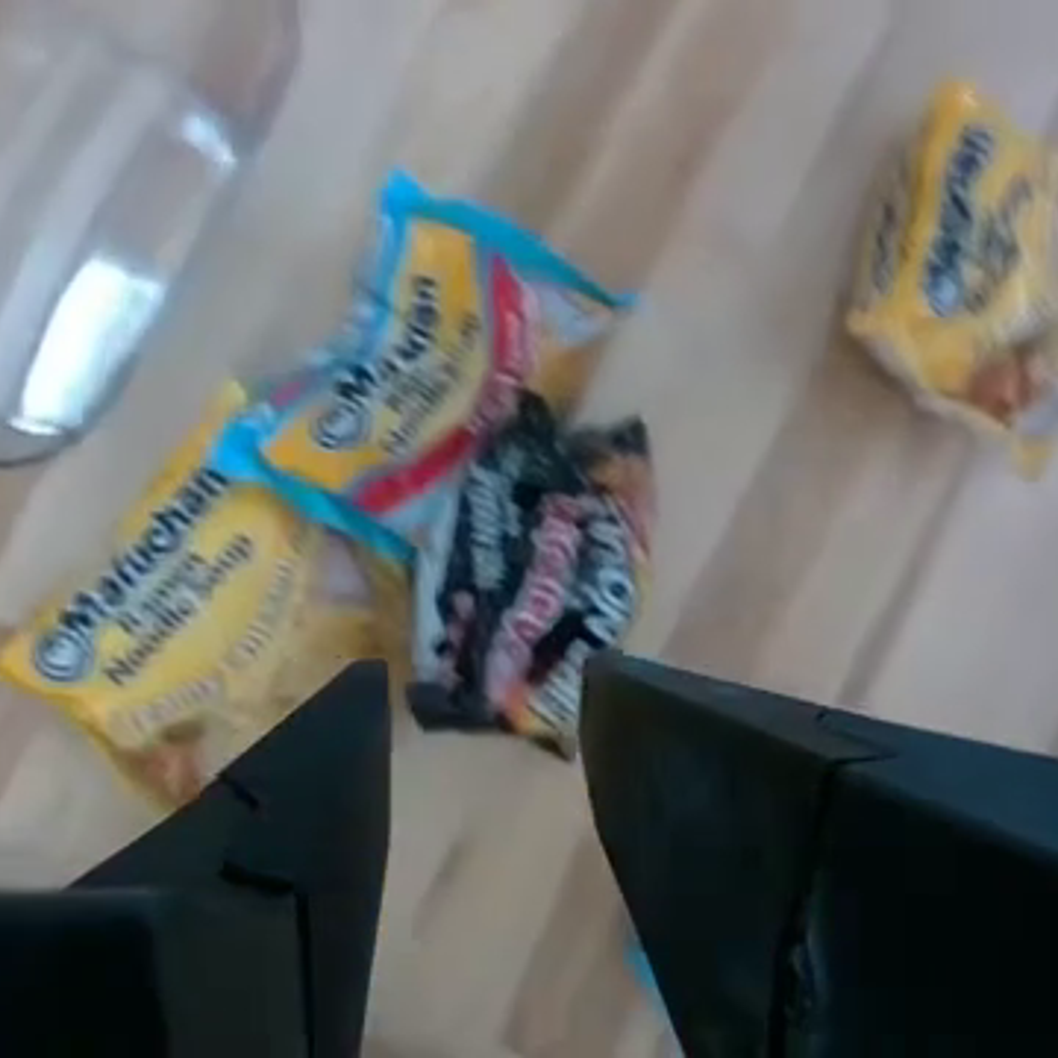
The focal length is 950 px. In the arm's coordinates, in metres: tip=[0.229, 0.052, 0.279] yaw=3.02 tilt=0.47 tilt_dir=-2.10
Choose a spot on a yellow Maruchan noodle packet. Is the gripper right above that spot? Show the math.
Yellow Maruchan noodle packet: pixel (991, 251)
Spot straight below the gripper: (294, 642)
Gap right in the picture ≈ 0.287 m
Gap up in the picture ≈ 0.162 m
Picture right, in the arm's axes = (cos(yaw), sin(yaw)) = (cos(3.02), sin(3.02)) = (-0.993, 0.121)
Picture up, in the arm's axes = (-sin(yaw), cos(yaw)) = (-0.121, -0.993)
Move = gap right × picture right + gap up × picture up = 0.287 × (-0.993, 0.121) + 0.162 × (-0.121, -0.993) = (-0.305, -0.126) m
New position = tip + move = (0.229, 0.052) + (-0.305, -0.126) = (-0.076, -0.074) m
Length of the move = √((-0.305)² + (-0.126)²) = 0.330 m
Lined up (within 0.02 m)? 0.330 ≥ 0.02, so no
